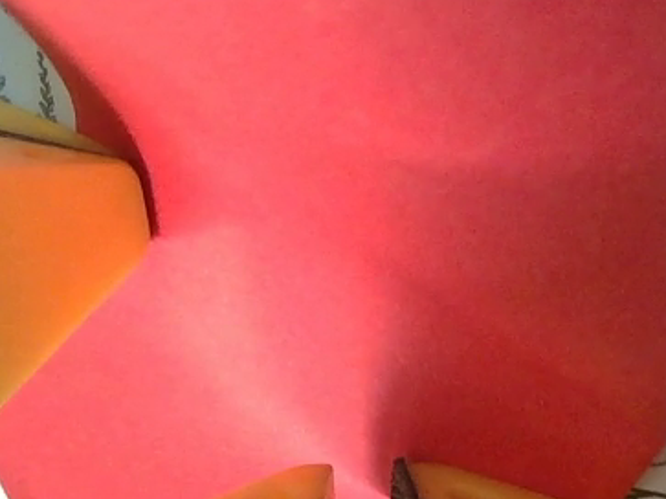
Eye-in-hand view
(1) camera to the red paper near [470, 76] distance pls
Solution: 6.7 centimeters
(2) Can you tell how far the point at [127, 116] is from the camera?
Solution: 10.6 centimeters
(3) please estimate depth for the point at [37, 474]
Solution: 20.2 centimeters
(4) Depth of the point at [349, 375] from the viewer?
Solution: 9.5 centimeters
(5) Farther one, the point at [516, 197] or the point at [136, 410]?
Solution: the point at [136, 410]
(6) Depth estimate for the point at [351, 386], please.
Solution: 9.5 centimeters
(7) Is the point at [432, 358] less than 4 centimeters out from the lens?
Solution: no
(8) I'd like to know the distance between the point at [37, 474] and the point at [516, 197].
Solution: 17.9 centimeters
